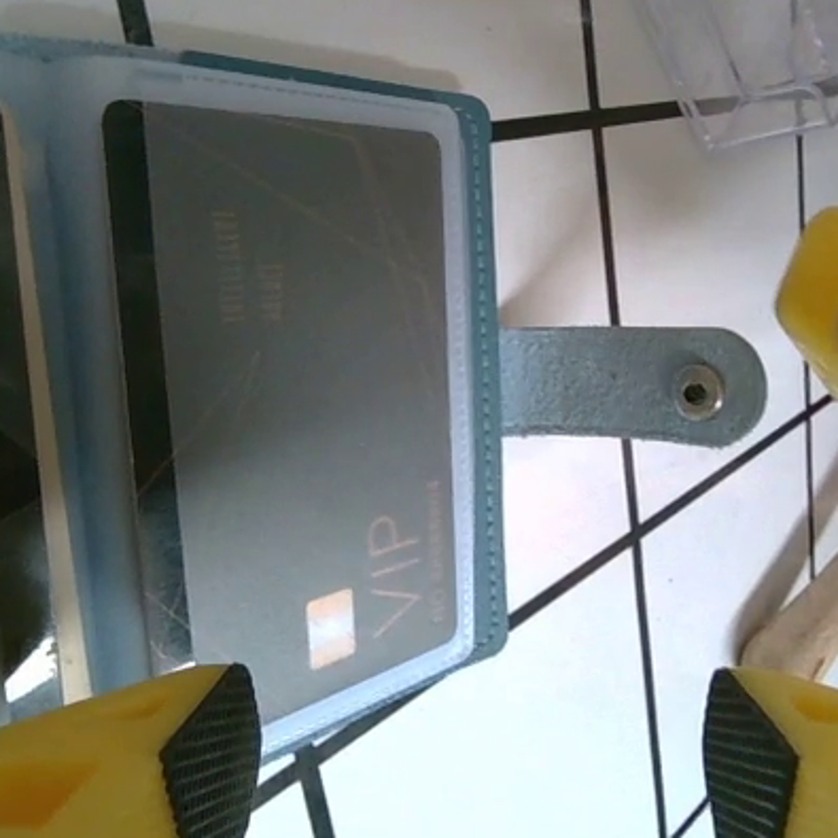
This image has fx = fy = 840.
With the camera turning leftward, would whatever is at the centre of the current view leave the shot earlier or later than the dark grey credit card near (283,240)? earlier
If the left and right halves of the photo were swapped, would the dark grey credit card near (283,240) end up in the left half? no
